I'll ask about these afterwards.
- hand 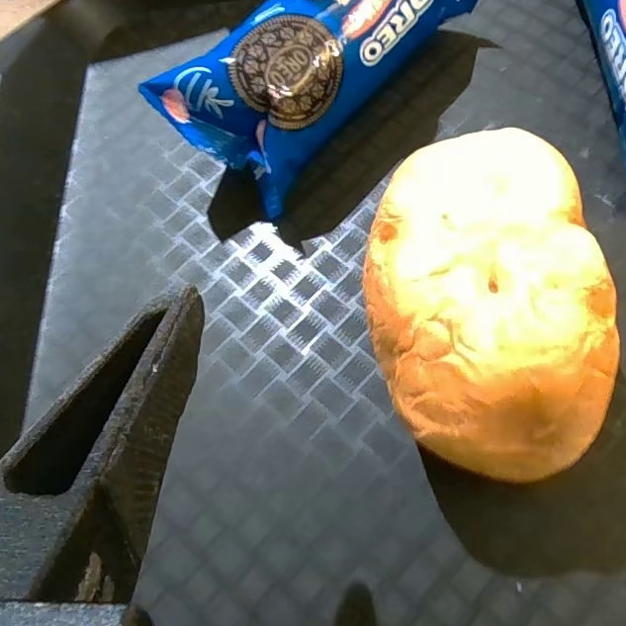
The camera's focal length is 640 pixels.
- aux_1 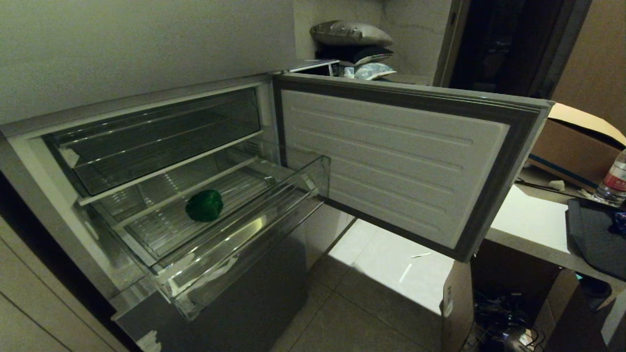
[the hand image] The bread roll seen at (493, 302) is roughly 5.8 cm across.
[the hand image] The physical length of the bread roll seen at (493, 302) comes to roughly 8.6 cm.
